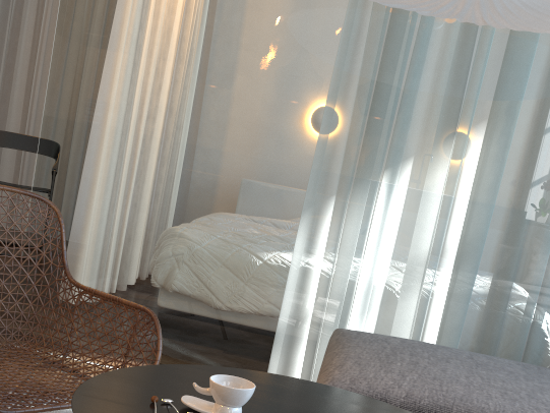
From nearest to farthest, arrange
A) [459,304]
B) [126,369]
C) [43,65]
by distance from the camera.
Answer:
[126,369], [459,304], [43,65]

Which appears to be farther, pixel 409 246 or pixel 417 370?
pixel 409 246

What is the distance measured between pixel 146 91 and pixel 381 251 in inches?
43.6

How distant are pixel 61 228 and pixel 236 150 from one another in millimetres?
834

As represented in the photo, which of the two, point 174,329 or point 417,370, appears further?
point 174,329

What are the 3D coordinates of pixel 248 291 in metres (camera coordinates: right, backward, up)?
(-0.11, -3.56, -0.34)

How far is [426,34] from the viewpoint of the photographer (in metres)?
3.45

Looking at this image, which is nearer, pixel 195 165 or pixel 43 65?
pixel 195 165

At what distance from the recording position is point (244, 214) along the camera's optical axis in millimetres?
3551

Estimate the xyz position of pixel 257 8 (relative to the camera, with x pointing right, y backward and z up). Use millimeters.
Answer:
(-66, -3514, 740)

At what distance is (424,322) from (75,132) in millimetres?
1567

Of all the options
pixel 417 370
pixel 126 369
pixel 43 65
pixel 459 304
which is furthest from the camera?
pixel 43 65

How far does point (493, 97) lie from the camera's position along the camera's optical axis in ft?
11.2

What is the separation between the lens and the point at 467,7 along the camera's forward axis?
247cm

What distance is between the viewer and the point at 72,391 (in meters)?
2.59

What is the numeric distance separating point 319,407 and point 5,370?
1192 millimetres

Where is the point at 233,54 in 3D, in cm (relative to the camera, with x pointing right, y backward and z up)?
(-16, -353, 58)

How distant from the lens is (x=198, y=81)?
11.6 feet

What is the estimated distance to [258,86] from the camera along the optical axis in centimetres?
353

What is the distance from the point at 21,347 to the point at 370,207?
1.41 meters

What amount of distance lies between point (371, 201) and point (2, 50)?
410cm

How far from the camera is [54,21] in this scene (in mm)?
6678

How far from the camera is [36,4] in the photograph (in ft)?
21.9
